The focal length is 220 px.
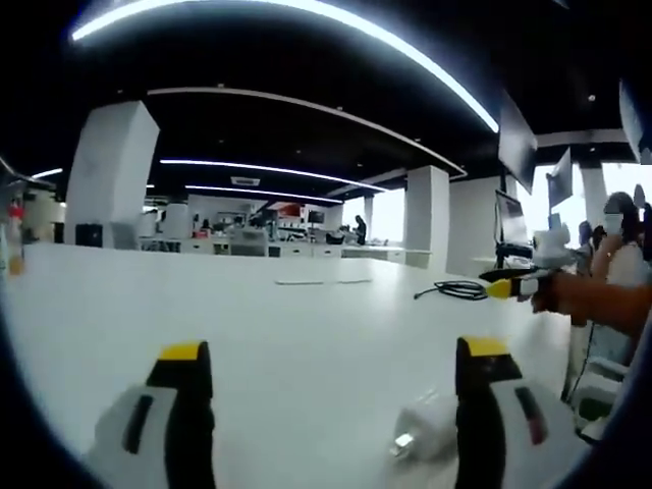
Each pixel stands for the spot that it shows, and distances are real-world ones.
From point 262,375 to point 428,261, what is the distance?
463.0 centimetres

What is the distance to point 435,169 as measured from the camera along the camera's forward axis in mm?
4315

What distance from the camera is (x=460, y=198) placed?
473.7 centimetres

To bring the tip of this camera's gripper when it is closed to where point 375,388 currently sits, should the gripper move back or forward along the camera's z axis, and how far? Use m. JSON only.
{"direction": "forward", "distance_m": 0.033}

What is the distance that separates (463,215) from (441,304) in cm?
535.5

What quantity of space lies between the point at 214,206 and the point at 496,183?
7.425 metres

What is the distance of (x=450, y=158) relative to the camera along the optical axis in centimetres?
389.3

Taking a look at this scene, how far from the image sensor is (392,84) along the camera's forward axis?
2.106 metres

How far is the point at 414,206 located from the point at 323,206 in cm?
278.2

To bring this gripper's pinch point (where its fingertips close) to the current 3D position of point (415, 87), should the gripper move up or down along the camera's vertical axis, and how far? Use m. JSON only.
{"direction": "up", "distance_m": 2.086}

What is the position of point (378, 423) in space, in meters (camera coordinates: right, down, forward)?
(0.035, 0.131, 0.112)

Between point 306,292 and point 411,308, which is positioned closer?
point 411,308

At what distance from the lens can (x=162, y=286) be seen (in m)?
0.365

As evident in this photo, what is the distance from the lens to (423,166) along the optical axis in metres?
4.551

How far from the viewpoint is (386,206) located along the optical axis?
615.6cm

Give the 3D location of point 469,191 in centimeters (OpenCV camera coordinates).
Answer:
(355.0, -133.9, 453.3)

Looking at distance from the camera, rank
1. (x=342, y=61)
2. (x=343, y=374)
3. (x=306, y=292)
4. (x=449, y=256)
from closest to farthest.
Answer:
(x=343, y=374) < (x=306, y=292) < (x=342, y=61) < (x=449, y=256)

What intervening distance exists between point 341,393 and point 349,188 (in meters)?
6.279

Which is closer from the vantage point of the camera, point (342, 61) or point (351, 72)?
point (342, 61)

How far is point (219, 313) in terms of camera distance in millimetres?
297

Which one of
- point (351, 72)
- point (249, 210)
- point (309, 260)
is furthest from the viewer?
point (249, 210)

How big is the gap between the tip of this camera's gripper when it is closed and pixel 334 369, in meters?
0.101

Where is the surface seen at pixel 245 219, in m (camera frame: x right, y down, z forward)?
(-2.416, -0.678, 5.738)

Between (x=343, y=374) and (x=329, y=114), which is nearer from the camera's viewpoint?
(x=343, y=374)

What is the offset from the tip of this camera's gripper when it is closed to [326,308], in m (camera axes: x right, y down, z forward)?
(-0.004, 0.069, 0.262)

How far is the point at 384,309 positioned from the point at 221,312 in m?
0.292

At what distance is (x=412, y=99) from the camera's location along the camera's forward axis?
235.2cm
